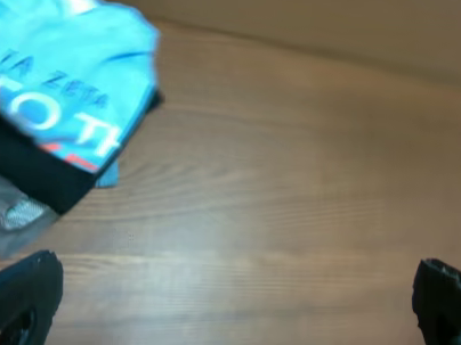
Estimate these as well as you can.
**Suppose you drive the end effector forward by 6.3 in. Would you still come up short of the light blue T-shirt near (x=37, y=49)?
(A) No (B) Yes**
B

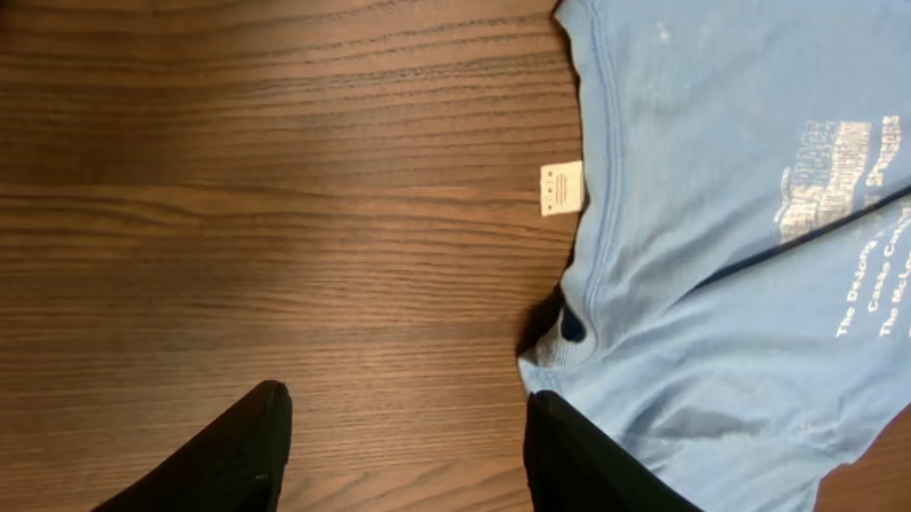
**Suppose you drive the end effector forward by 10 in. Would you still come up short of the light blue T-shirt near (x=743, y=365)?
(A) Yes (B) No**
B

